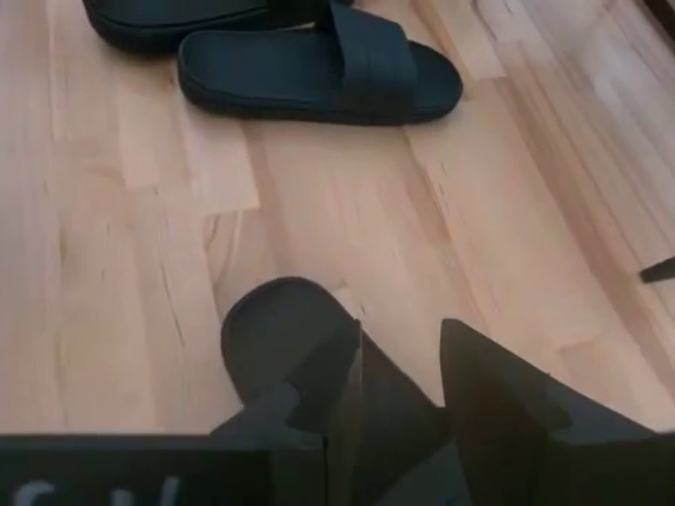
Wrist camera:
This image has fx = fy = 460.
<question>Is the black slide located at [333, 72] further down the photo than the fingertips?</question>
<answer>no</answer>
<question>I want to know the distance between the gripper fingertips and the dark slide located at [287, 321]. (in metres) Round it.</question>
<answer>0.19 m</answer>
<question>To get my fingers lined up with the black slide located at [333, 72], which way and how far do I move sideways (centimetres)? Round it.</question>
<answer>4 cm left</answer>
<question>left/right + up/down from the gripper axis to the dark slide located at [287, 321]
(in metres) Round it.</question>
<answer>0.06 m left, then 0.08 m down</answer>
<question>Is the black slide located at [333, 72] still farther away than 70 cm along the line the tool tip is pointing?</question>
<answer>no</answer>
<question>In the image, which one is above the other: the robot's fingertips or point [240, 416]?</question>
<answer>the robot's fingertips</answer>
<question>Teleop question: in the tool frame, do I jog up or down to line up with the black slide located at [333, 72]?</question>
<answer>up</answer>
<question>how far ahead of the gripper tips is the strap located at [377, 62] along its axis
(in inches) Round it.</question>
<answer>12 in</answer>
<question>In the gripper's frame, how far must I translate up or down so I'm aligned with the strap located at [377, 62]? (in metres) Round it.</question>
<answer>0.07 m up</answer>
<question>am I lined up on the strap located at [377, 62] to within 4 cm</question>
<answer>no</answer>
